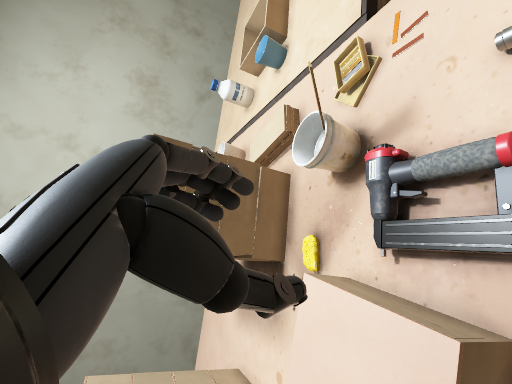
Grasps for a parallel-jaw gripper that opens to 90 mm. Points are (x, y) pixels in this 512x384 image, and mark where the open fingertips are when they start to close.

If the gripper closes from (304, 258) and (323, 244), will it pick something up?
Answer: Yes

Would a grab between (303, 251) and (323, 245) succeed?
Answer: Yes

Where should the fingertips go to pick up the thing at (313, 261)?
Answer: [[313, 234], [313, 274]]

